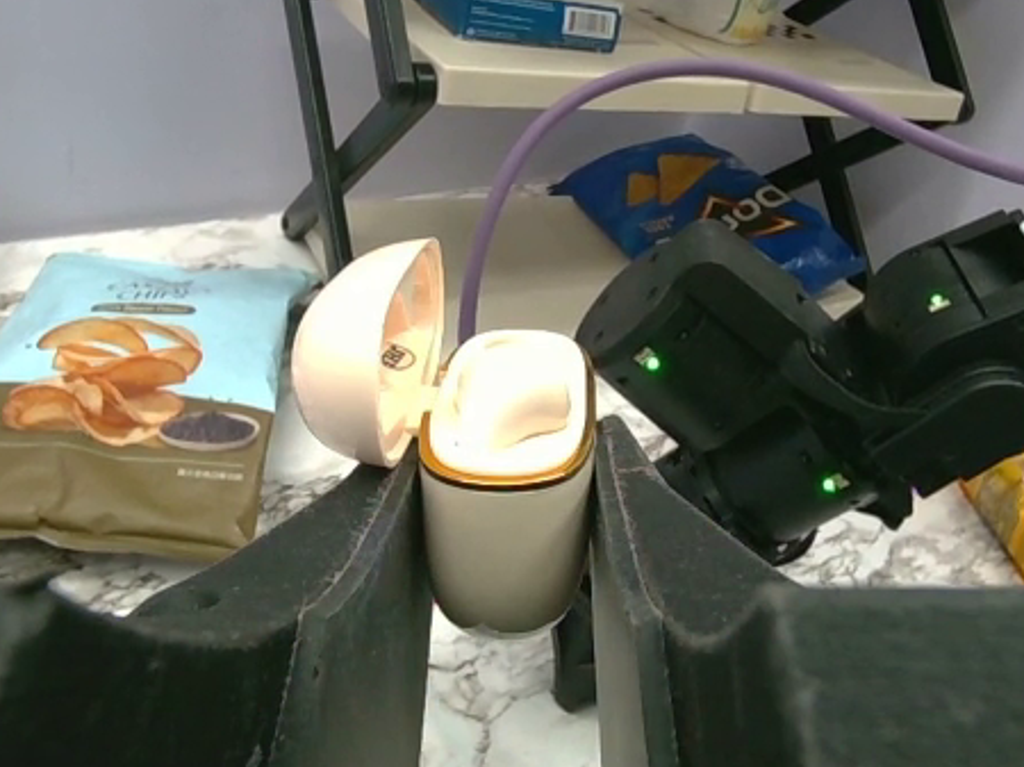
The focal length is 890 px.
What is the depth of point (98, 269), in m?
0.62
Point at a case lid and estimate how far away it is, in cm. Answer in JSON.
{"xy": [367, 365], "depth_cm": 10.6}
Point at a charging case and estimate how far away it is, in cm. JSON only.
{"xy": [501, 517], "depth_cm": 10.7}
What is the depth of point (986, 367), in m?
0.28
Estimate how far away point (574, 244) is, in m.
0.82
